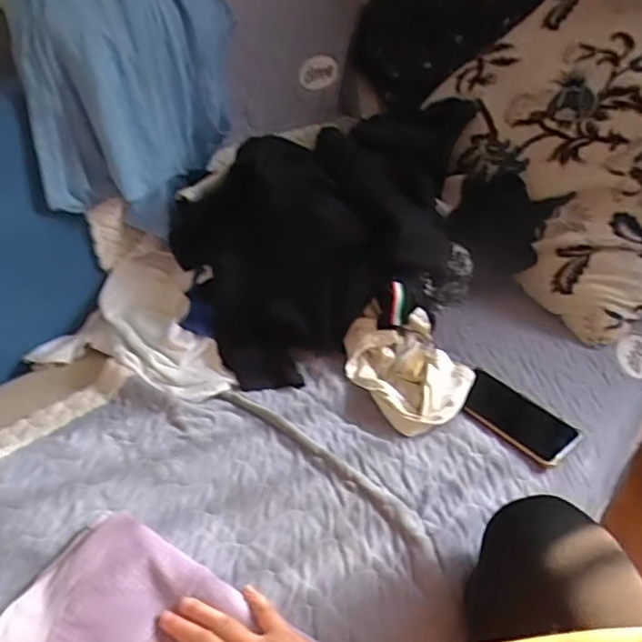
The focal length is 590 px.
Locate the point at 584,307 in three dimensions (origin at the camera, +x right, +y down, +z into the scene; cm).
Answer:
(39.6, -2.0, 89.0)

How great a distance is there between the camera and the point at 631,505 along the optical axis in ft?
3.88

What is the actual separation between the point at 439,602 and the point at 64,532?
14.91 inches

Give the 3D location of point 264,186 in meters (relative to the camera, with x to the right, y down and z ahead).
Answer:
(-0.076, -0.180, 0.793)

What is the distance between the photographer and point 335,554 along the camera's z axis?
590 millimetres

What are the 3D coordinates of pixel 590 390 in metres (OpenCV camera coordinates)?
(0.366, 0.094, 0.802)

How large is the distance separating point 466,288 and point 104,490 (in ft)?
1.97

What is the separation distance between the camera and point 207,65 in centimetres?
88.4

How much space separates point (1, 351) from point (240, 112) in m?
0.54

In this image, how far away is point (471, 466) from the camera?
2.265ft

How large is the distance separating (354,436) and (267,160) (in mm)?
380

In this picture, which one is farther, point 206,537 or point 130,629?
point 206,537

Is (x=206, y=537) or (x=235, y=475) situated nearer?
(x=206, y=537)

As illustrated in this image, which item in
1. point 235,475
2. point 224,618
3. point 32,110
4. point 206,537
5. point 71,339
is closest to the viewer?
point 224,618

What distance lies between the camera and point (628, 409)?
833 mm

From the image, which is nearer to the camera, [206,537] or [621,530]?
[206,537]

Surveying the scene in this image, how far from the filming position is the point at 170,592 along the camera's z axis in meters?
0.54

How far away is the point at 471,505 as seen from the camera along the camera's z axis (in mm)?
638

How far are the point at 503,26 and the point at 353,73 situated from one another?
0.32m

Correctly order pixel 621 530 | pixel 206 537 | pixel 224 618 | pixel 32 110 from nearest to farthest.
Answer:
pixel 224 618 < pixel 206 537 < pixel 32 110 < pixel 621 530

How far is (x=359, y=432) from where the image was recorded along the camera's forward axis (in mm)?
731

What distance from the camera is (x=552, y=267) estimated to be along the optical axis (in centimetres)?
94.0

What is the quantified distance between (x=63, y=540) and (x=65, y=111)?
0.53m
